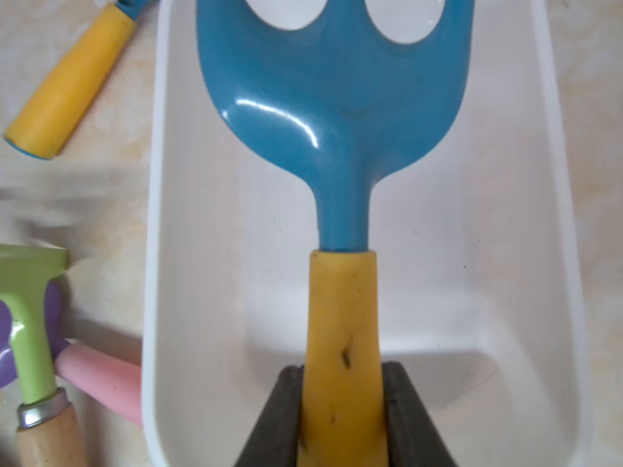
[request] Under 50mm from my fingertips to the blue-headed rake at pixel 334,93? Reply YES or NO.
[reply] NO.
[request] do i go right to grab the white storage box at pixel 157,225? Reply YES or NO.
[reply] NO.
[request] What's the image-vertical offset of the white storage box at pixel 157,225 from the gripper's line in the wrist camera?
[reply] Shift 24mm up to line up.
